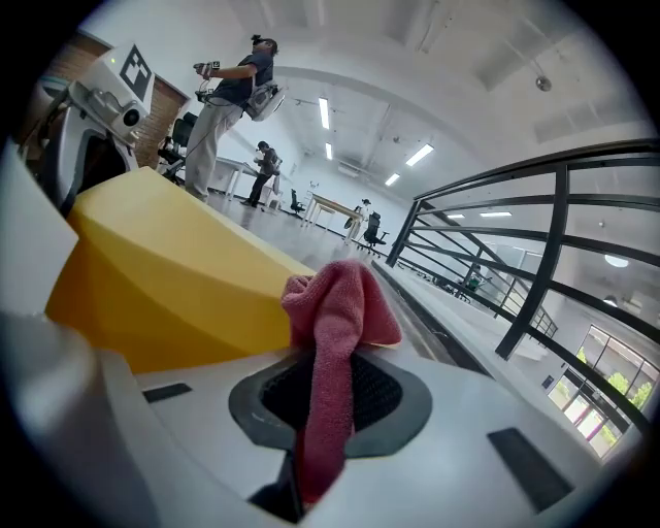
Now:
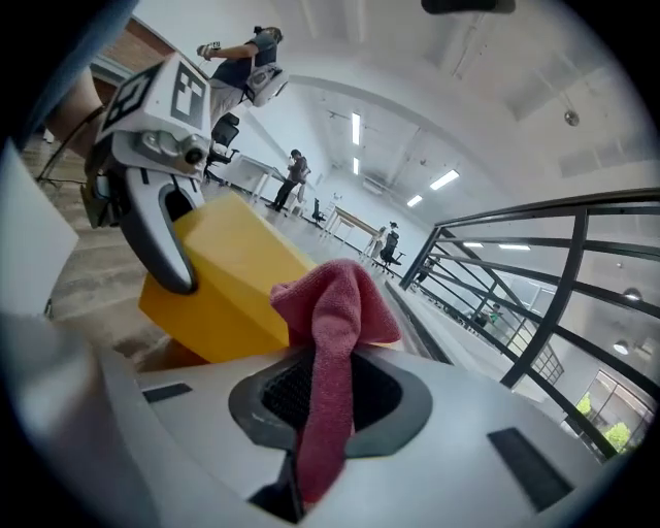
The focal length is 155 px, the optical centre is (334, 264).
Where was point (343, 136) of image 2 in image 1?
[313, 123]
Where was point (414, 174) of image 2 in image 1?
[388, 153]
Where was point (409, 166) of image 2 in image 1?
[383, 145]
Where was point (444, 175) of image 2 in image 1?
[419, 151]
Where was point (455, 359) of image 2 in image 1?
[451, 326]
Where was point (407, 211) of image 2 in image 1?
[385, 190]
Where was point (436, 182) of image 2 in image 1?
[412, 158]
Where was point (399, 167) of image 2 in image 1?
[373, 147]
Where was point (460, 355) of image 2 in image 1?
[455, 322]
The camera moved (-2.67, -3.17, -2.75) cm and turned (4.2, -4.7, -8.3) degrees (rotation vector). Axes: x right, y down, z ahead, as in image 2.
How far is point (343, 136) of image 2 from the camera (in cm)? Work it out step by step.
Same point in image 1: (313, 123)
Lens distortion: too large to triangulate
Estimated depth ≈ 408.0 cm
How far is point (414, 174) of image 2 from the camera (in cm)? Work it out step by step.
Same point in image 1: (388, 153)
Lens distortion: too large to triangulate
Estimated depth ≈ 430.7 cm
